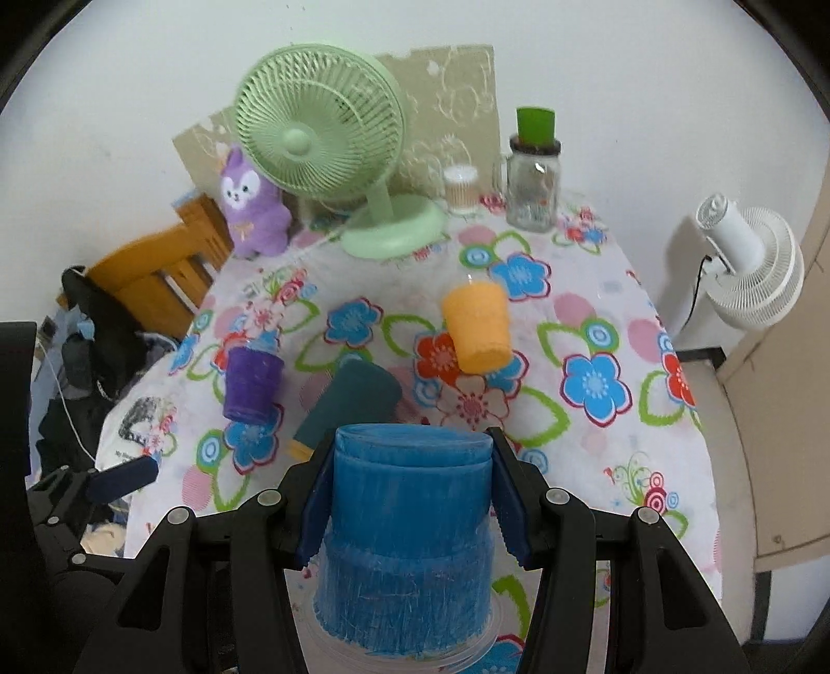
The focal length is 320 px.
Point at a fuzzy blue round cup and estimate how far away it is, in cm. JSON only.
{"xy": [407, 551], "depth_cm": 7.4}
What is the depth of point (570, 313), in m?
0.345
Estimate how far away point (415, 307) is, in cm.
39.0
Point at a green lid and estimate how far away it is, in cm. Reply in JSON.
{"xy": [537, 122], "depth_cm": 30.9}
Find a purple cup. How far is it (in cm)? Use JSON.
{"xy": [254, 373], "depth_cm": 30.5}
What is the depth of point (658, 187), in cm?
45.3
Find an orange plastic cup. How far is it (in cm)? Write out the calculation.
Location: (473, 310)
Edges: (468, 282), (495, 370)
Apparent span = √((495 - 468)² + (370 - 282)²) = 92 px
Actual span ≈ 8.9 cm
Depth = focal length × actual span / apparent span = 320 × 8.9 / 92 = 31.0 cm
